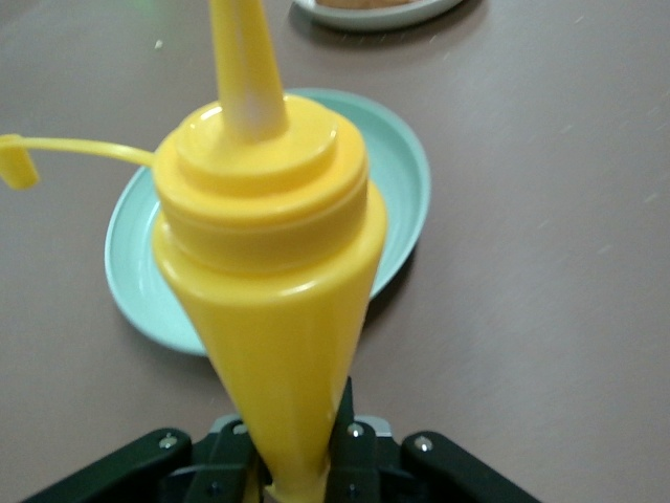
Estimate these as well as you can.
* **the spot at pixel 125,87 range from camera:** 15.6 inches
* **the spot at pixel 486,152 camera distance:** 10.5 inches
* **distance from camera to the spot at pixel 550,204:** 9.3 inches
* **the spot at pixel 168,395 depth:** 8.4 inches
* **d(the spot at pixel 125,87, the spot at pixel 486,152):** 13.7 inches
